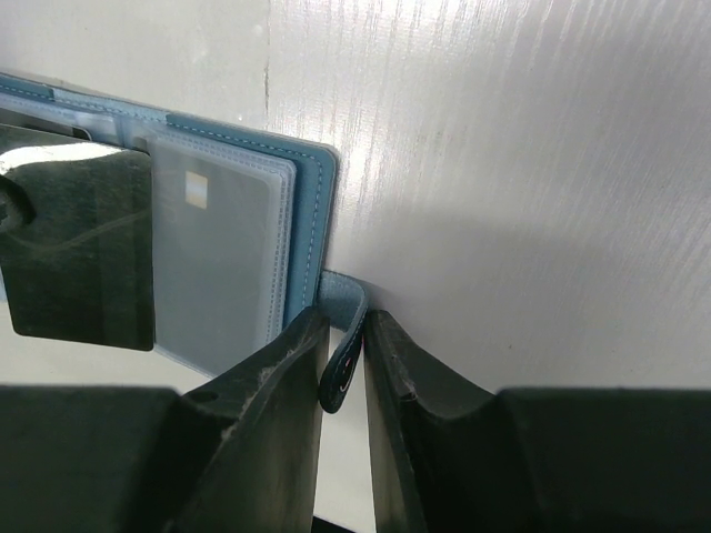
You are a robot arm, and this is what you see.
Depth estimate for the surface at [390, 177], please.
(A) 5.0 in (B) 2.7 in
A
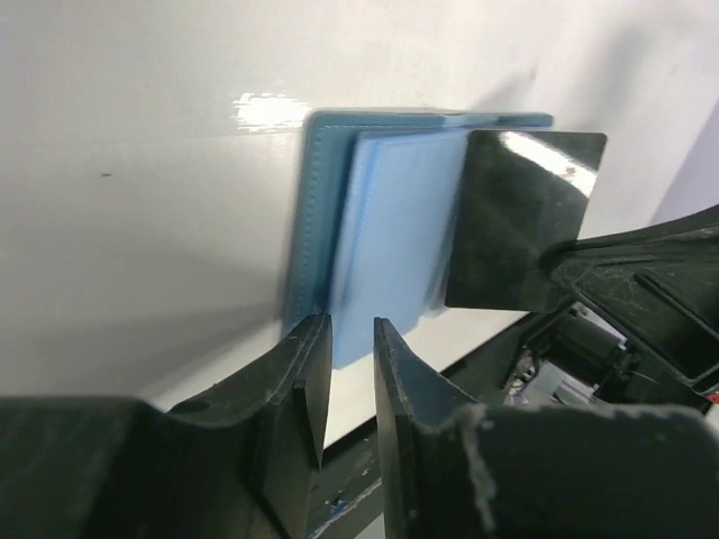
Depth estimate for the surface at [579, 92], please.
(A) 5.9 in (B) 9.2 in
B
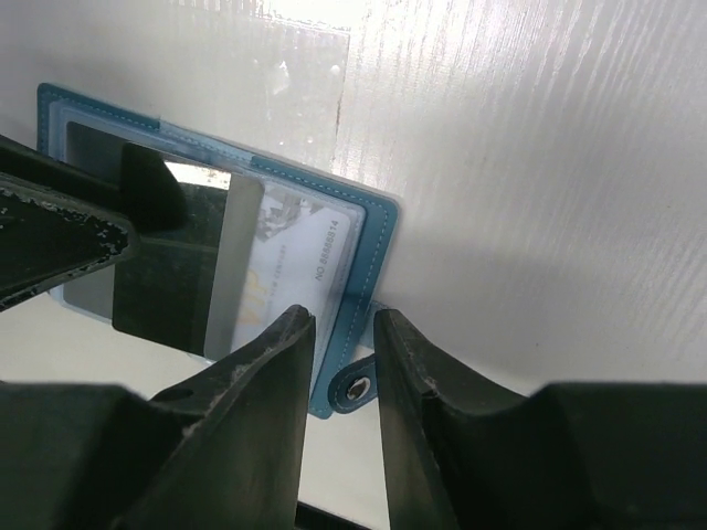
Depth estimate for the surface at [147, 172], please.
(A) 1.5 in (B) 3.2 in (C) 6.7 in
C
